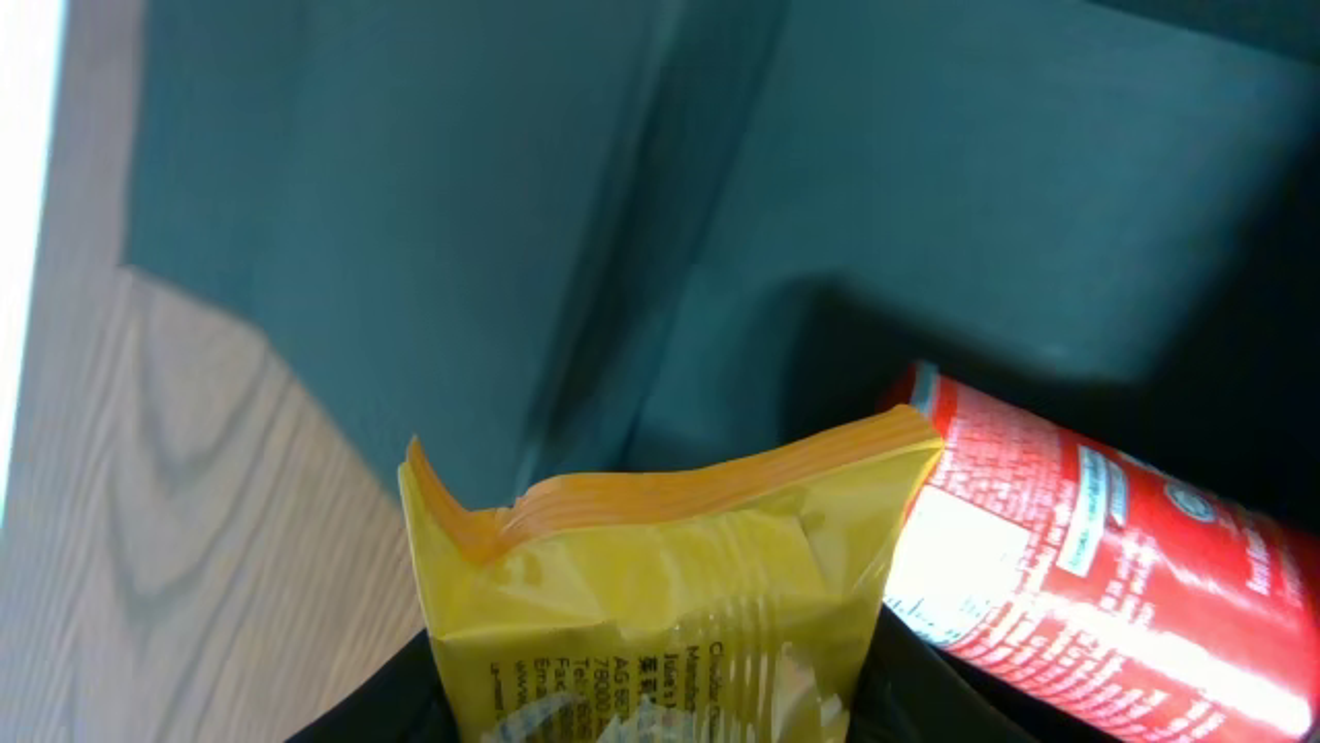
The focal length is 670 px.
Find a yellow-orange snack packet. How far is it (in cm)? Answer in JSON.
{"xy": [652, 601], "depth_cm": 6.7}
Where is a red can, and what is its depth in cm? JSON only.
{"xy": [1120, 591], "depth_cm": 14.2}
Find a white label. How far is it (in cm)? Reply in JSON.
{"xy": [1079, 547], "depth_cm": 14.4}
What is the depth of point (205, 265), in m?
0.28
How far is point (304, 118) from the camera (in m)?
0.25
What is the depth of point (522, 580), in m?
0.07
